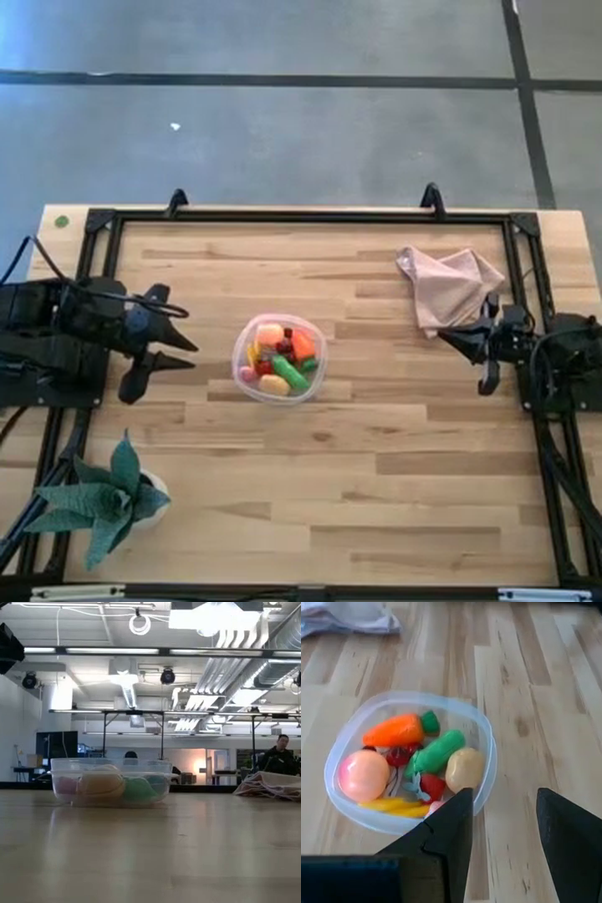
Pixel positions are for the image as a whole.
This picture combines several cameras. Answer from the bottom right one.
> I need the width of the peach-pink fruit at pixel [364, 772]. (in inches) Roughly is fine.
The real-world width of the peach-pink fruit at pixel [364, 772] is close to 2 inches.
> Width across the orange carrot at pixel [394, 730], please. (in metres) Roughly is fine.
Measured across, the orange carrot at pixel [394, 730] comes to 0.04 metres.
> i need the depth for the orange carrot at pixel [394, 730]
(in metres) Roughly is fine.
Relative to the camera, the orange carrot at pixel [394, 730] sits at a depth of 0.32 metres.
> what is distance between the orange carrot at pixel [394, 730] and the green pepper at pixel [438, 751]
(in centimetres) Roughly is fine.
The distance of the orange carrot at pixel [394, 730] from the green pepper at pixel [438, 751] is about 6 centimetres.
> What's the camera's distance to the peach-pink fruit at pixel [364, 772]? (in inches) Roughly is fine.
The range from the camera to the peach-pink fruit at pixel [364, 772] is 11 inches.
